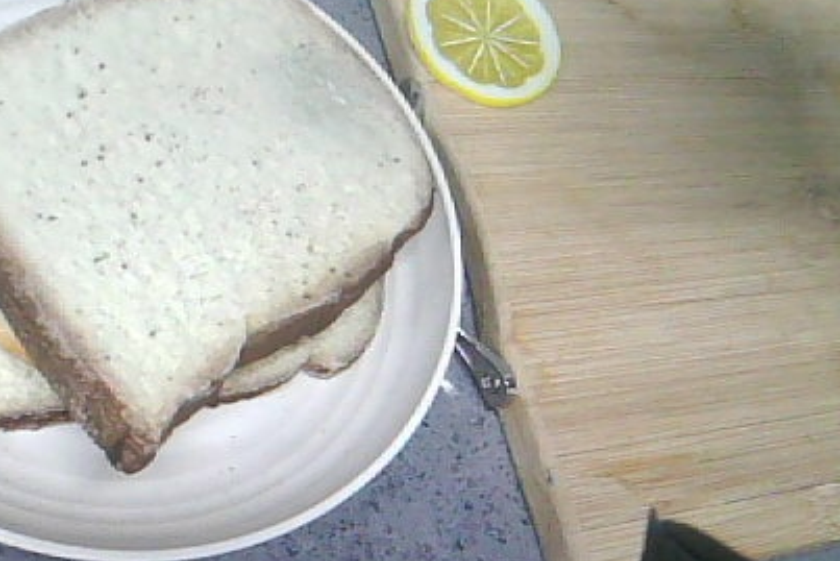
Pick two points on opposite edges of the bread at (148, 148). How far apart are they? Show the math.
Real size ≈ 10.6 cm
Edge pixels: (41, 13), (299, 338)
Size in the image = √((299 - 41)² + (338 - 13)²) = 415 px
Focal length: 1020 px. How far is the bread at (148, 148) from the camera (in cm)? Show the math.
Distance from the camera = focal length · real size / size in the image = 1020 · 10.6 / 415 = 26.1 cm
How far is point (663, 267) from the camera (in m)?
0.35
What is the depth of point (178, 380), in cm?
24.1
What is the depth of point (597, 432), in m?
0.31
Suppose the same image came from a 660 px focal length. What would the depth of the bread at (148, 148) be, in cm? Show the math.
Distance from the camera = focal length · real size / size in the image = 660 · 10.6 / 415 = 16.9 cm
